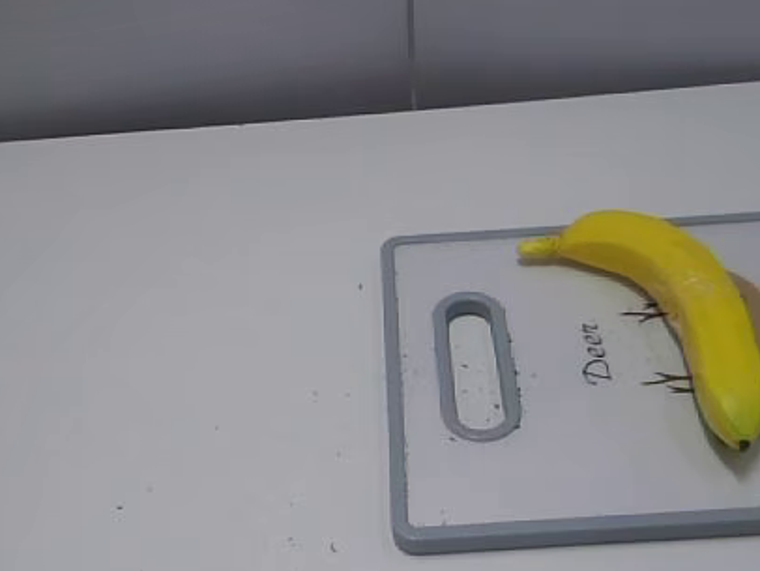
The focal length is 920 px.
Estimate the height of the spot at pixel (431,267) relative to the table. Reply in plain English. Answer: It's 0.0 centimetres up.
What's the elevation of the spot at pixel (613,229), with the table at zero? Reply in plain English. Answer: Its height is 2.9 centimetres.
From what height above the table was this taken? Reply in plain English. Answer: It's 35.0 centimetres up.
